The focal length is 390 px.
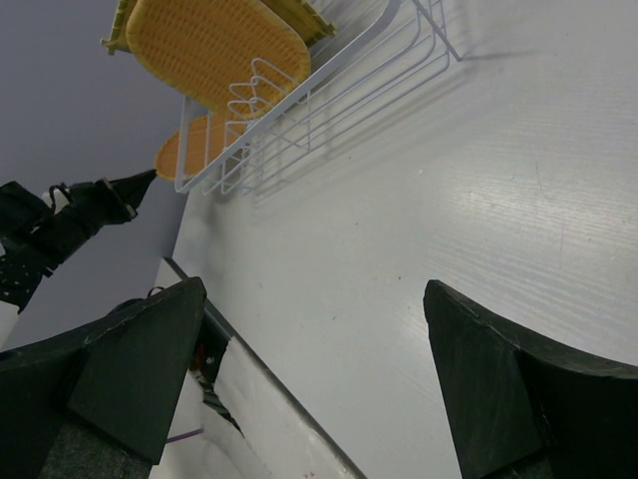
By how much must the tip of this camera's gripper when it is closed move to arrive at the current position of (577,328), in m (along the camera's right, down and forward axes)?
(0.162, 0.038, 0.092)

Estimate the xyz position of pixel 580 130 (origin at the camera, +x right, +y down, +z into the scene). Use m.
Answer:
(0.170, -0.072, 0.259)

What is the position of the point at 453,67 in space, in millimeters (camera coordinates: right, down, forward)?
(113, -153, 349)

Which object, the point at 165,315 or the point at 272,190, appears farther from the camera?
the point at 272,190

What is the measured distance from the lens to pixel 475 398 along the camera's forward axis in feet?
0.316

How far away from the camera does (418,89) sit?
0.378 meters

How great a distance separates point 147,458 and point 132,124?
82.0cm

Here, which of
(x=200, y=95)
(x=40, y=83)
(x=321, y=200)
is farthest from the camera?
(x=40, y=83)

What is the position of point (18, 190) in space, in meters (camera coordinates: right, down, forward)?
(-0.421, -0.065, 0.528)

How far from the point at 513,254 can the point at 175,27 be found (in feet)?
1.443

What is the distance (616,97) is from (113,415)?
12.18 inches

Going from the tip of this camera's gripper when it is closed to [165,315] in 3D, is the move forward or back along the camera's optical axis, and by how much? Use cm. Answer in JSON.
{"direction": "back", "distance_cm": 3.5}

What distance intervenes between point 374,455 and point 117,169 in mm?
729

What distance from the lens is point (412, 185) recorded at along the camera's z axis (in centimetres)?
36.4

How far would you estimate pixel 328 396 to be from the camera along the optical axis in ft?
1.325

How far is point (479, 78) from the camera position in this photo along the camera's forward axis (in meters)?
0.326

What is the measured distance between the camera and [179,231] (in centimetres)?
85.0

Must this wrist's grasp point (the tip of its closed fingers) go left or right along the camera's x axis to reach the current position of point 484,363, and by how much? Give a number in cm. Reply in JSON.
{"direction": "right", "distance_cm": 4.2}

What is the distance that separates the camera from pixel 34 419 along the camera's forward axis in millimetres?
64

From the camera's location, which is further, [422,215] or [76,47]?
[76,47]

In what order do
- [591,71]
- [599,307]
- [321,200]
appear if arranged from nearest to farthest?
[599,307]
[591,71]
[321,200]

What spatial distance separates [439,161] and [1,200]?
54.3cm

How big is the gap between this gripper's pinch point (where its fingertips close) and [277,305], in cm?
36.6

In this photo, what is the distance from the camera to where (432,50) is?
36.8cm

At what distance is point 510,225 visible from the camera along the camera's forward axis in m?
0.285

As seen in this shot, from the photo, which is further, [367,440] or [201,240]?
[201,240]

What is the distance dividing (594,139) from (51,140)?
0.838 meters
